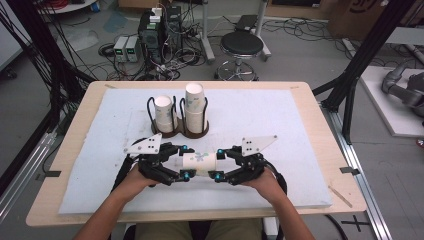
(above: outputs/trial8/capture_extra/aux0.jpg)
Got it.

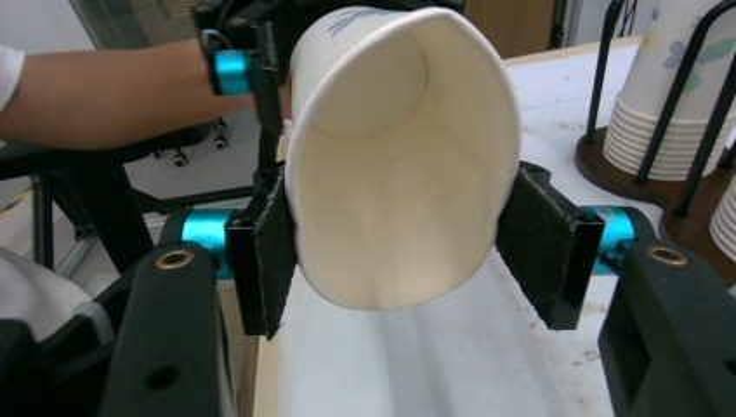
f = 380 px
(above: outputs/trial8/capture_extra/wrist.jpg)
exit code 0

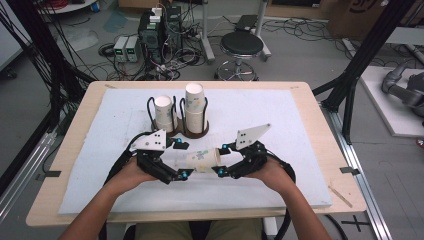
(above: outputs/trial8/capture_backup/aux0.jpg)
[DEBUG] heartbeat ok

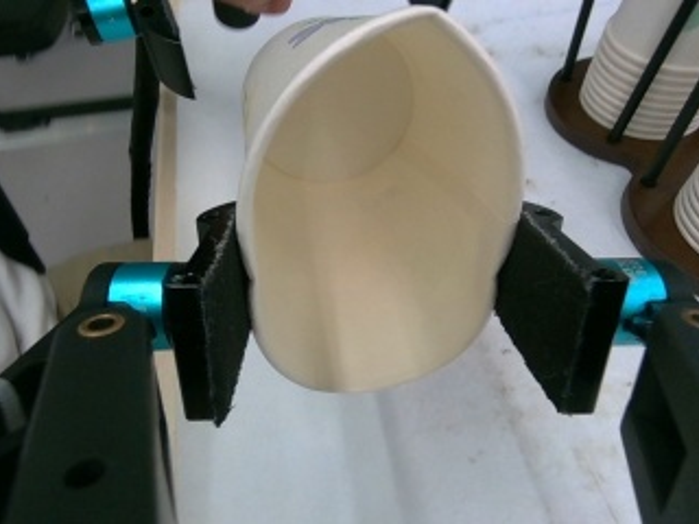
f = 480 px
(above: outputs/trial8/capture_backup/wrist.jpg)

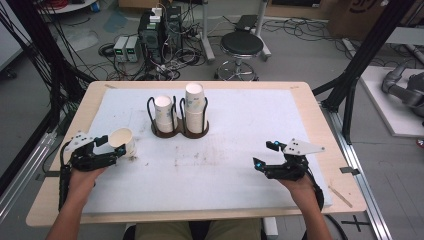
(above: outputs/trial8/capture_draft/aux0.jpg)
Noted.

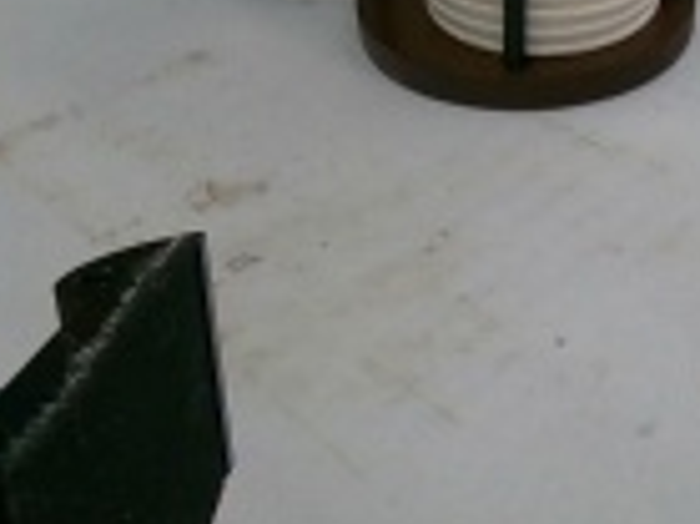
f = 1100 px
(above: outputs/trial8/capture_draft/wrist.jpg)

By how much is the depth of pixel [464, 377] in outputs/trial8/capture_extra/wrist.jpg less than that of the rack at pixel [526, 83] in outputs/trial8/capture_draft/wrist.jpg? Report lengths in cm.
12.4 cm

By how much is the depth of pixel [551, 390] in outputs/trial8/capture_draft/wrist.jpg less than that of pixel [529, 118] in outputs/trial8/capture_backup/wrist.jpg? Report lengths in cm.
8.8 cm

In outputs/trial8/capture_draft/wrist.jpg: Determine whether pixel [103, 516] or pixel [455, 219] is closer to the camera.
pixel [103, 516]

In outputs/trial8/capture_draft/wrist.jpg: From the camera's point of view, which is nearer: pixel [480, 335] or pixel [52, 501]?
pixel [52, 501]

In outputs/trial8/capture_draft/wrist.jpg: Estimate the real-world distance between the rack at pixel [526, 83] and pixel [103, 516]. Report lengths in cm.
about 24.8 cm

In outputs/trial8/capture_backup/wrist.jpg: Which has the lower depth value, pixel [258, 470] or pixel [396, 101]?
pixel [396, 101]

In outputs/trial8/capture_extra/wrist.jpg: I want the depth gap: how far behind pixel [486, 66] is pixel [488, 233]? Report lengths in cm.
about 2.0 cm

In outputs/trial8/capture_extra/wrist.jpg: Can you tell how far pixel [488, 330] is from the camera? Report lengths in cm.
about 20.9 cm

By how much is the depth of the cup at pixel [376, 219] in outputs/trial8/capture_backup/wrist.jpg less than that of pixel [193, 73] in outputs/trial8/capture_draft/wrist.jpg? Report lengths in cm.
20.5 cm

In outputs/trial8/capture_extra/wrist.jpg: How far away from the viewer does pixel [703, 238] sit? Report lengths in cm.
about 22.5 cm

